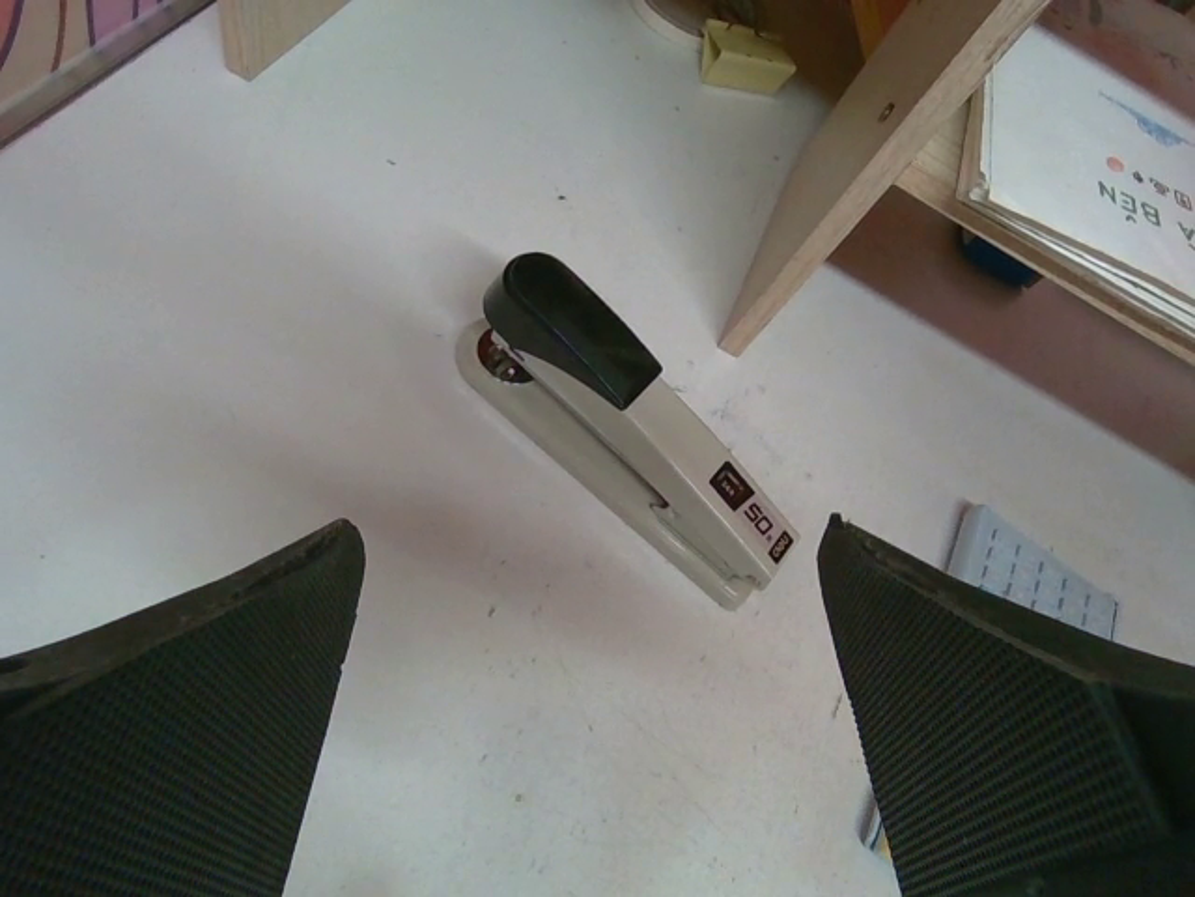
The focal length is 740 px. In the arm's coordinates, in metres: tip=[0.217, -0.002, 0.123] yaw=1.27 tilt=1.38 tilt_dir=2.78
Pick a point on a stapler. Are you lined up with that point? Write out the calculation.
Stapler: at (553, 359)
Where the gripper would land if lowered straight down: (481, 656)
Gap right in the picture ~ 0.009 m
Gap up in the picture ~ 0.092 m
Picture right, in the arm's axes = (cos(yaw), sin(yaw)) = (cos(1.27), sin(1.27)) = (0.296, 0.955)
Picture up, in the arm's axes = (-sin(yaw), cos(yaw)) = (-0.955, 0.296)
Move = gap right * picture right + gap up * picture up = 0.009 * (0.296, 0.955) + 0.092 * (-0.955, 0.296) = (-0.085, 0.036) m
New position = tip + move = (0.217, -0.002) + (-0.085, 0.036) = (0.132, 0.034) m
Length of the move = sqrt((-0.085)**2 + 0.036**2) = 0.092 m
Lined up (within 0.02 m)? 0.092 >= 0.02, so no
